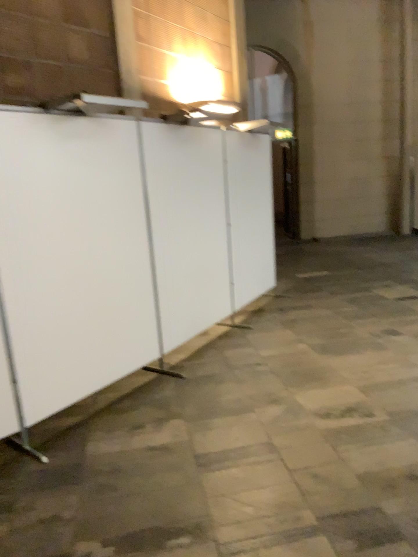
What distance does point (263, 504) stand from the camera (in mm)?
2166

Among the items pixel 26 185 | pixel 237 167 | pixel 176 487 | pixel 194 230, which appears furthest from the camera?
pixel 237 167

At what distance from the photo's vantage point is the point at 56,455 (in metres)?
2.70

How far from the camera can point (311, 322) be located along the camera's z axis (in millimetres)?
4629

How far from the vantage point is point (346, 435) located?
267 cm

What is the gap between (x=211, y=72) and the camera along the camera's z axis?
4879 mm

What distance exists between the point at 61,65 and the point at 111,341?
75.4 inches

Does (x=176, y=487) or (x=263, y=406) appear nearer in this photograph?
(x=176, y=487)

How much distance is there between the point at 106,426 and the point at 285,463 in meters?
1.18

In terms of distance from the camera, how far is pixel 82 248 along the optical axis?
3025 mm

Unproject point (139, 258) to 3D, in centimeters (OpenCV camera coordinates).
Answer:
(-52, -13, 347)

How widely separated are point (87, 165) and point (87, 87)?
29.1 inches

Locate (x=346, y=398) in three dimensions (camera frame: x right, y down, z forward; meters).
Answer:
(0.90, 0.81, 3.10)

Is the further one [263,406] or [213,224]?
[213,224]

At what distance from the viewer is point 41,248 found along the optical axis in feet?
9.09

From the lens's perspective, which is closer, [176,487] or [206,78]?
[176,487]

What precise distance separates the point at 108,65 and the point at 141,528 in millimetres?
3099

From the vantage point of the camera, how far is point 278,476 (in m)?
2.36

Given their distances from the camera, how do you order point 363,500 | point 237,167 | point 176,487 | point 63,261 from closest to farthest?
point 363,500, point 176,487, point 63,261, point 237,167

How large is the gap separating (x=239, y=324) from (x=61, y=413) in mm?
2175

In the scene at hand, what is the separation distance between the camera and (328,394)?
317 cm

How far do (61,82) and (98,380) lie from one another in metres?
2.04

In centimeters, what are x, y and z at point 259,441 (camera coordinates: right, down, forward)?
(28, 95, 267)
